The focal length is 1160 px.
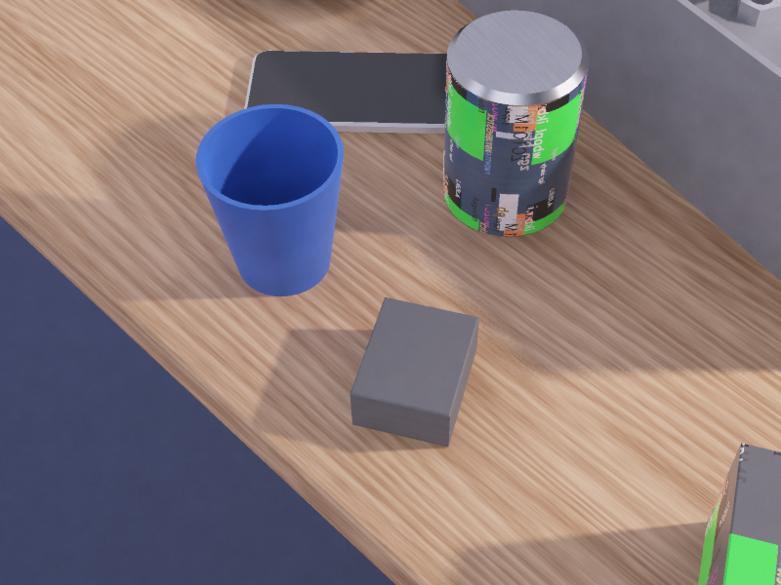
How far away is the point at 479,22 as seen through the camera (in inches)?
24.30

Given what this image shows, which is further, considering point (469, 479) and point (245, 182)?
point (245, 182)

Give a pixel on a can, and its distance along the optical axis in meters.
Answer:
(512, 121), 0.592 meters

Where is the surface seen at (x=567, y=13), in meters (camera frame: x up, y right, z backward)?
(0.169, 0.107, -0.699)

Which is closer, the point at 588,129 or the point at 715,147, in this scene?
the point at 715,147

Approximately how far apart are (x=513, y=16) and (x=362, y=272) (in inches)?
6.41

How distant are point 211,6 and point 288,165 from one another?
21.6 centimetres

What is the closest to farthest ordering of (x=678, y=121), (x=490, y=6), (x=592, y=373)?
1. (x=592, y=373)
2. (x=678, y=121)
3. (x=490, y=6)

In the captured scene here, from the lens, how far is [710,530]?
0.536m

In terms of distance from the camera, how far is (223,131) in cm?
61.2

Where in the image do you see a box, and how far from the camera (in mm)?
(415, 371), 576 mm

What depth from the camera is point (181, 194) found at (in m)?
0.694

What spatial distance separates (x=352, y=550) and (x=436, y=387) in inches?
34.02

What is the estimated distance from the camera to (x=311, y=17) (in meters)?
0.794

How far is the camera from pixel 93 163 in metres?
0.711

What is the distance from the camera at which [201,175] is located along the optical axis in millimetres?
586

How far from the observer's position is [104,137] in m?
0.725

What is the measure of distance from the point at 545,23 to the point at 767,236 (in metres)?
0.170

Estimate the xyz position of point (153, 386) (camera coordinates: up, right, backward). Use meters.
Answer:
(-0.125, -0.315, -1.540)
